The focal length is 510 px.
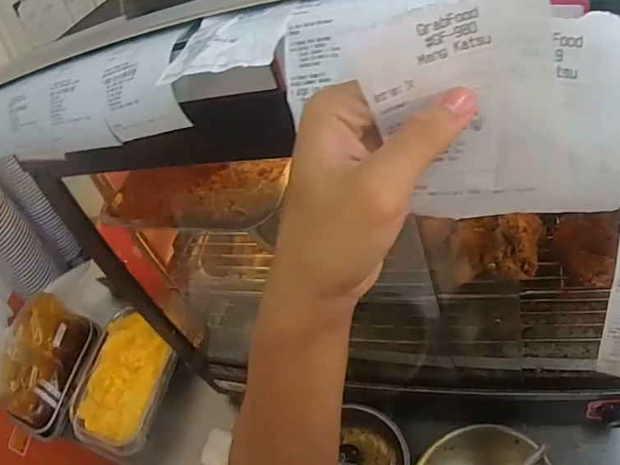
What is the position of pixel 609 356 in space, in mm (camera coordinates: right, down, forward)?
(203, 90, 300)

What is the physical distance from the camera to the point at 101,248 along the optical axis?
615 millimetres

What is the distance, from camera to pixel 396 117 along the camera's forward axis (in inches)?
8.03

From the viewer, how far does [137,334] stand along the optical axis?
0.975 meters

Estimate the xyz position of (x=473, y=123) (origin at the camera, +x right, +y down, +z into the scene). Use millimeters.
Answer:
(69, -47, 204)

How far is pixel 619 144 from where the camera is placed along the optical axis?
0.176 m

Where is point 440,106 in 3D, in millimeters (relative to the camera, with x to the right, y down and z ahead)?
(51, -50, 192)

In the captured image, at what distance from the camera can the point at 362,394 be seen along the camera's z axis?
29.21 inches

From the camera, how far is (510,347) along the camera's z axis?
63.3 cm

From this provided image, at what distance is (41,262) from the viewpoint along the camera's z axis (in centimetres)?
117.7

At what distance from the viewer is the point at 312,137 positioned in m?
0.203

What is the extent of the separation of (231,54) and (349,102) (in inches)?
4.73

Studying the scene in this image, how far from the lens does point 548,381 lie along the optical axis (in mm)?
591
